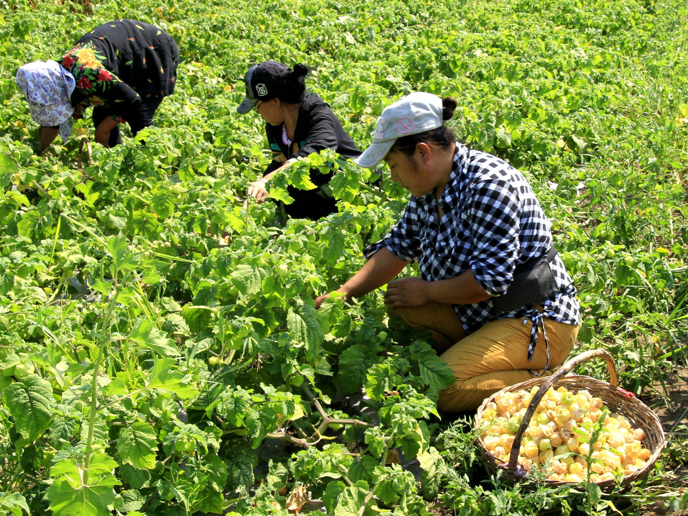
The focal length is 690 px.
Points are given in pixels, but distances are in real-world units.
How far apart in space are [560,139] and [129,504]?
14.1 feet

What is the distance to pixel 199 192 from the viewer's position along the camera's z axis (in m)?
3.55

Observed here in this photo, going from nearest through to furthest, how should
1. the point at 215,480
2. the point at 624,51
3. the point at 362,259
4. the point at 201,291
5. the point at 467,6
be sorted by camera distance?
the point at 215,480 < the point at 201,291 < the point at 362,259 < the point at 624,51 < the point at 467,6

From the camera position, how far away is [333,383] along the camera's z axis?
3.00 meters

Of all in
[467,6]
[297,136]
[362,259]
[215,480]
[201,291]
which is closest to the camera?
[215,480]

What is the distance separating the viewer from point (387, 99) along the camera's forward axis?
516 centimetres

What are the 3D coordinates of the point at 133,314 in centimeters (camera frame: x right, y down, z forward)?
(-83, 22, 272)

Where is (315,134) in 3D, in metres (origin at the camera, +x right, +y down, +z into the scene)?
(-0.16, -0.71, 3.96)

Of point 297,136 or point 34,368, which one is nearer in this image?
point 34,368

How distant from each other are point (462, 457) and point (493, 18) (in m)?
8.00

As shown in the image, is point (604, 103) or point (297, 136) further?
point (604, 103)

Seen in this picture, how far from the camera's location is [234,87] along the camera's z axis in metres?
6.17

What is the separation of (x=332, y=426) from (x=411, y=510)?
477 mm

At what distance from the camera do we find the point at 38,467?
2304 mm

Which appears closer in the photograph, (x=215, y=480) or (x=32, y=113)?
(x=215, y=480)

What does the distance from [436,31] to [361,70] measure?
250 cm

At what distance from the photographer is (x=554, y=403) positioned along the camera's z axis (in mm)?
2666

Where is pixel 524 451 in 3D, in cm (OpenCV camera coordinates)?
(66, 71, 251)

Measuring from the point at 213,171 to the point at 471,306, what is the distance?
2.46m

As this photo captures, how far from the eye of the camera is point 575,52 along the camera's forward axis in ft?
23.8

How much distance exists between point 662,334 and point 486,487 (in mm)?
1309

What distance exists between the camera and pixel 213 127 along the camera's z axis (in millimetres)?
4721

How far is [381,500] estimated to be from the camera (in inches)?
91.0
